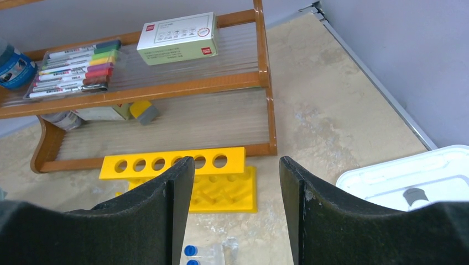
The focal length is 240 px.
Must the jaws be moved left so they line up with the yellow holed rack located at x=221, y=190? Write 1 for yes and 0 for no.
1
How far ahead along the tool axis is the yellow holed rack located at x=221, y=190 from the TCP in cm? No need to be exact.
9
